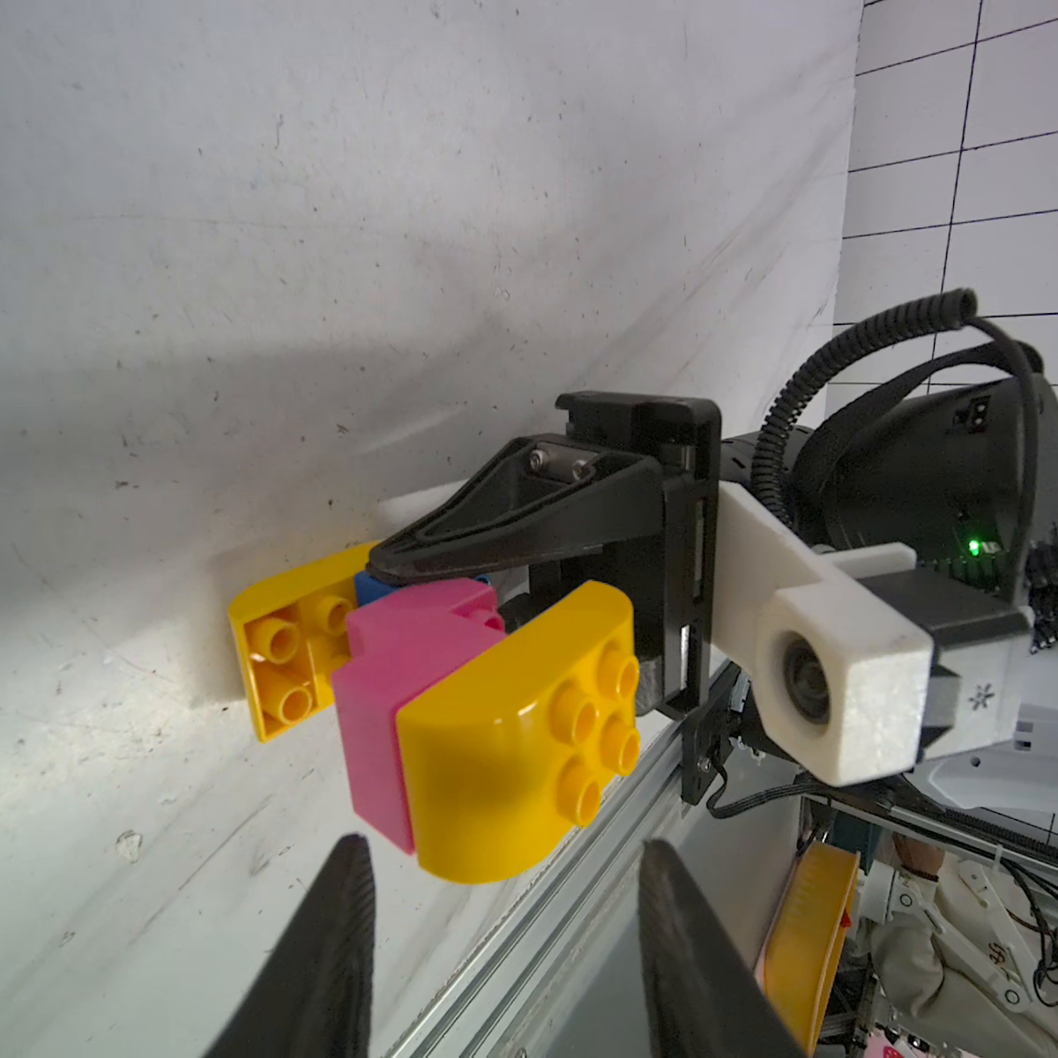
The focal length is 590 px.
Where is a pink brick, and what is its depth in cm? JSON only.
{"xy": [430, 626], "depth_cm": 13.2}
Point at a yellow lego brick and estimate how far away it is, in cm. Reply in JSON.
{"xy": [518, 736], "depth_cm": 10.0}
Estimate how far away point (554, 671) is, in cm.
10.9
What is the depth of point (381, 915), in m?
0.21
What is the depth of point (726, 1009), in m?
0.06
